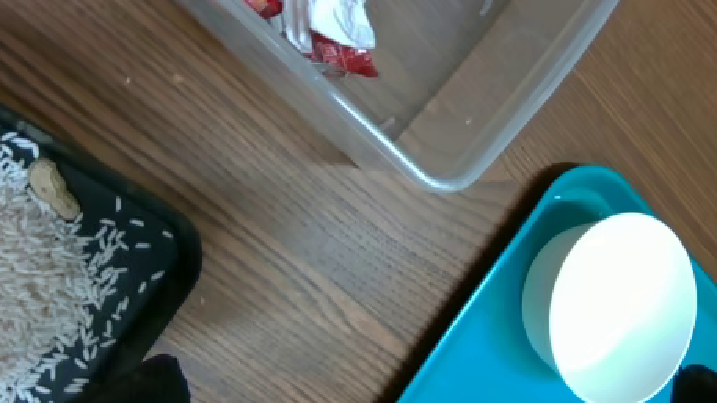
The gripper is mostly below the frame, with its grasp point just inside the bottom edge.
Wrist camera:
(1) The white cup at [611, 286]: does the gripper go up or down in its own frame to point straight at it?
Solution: You'd move down.
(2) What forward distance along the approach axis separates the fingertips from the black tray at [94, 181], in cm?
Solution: Approx. 13.7 cm.
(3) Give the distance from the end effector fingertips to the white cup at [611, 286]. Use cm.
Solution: approx 27.8 cm
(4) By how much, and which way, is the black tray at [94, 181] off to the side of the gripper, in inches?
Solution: 5.9 in to the left, more or less.
